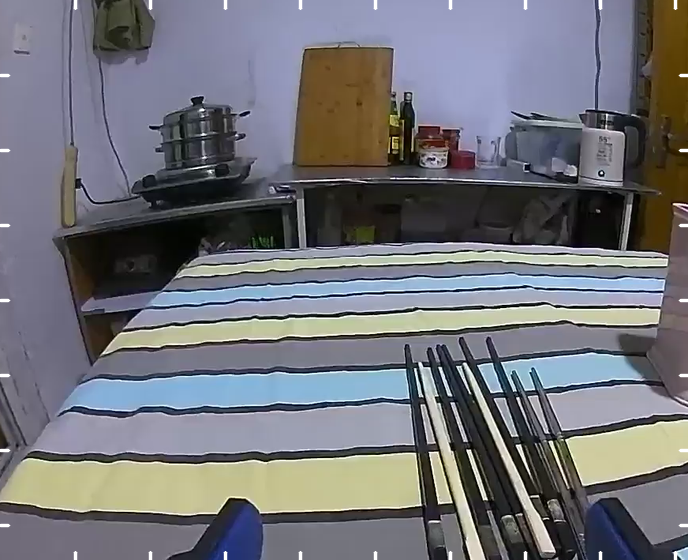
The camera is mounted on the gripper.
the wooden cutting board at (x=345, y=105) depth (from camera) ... 1.63 meters
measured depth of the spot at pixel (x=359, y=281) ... 0.56 meters
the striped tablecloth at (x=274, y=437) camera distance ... 0.29 meters
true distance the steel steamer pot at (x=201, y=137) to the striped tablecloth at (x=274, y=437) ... 1.28 meters
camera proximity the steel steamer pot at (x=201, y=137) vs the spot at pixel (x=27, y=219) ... the spot at pixel (x=27, y=219)
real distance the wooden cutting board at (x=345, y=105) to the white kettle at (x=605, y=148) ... 0.87 meters
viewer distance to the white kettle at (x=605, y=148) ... 1.28 meters
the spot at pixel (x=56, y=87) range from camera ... 1.20 meters
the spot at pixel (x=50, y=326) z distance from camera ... 1.24 meters
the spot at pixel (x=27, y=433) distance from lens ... 1.14 meters
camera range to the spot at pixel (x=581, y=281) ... 0.54 meters
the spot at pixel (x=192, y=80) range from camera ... 1.63 meters
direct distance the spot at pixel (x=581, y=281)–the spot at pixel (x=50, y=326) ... 1.36 meters
